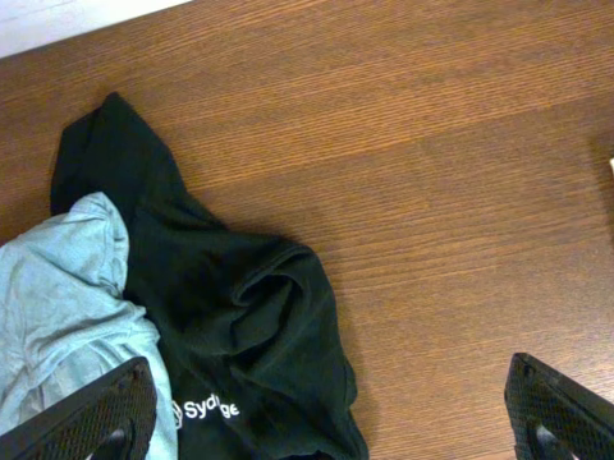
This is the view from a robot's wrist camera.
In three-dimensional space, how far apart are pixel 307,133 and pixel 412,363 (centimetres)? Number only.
18.9
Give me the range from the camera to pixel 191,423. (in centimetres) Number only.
31.2
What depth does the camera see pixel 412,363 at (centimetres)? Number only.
30.1
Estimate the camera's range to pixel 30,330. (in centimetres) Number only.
32.1
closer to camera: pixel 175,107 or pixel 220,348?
pixel 220,348
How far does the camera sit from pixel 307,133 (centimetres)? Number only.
31.5
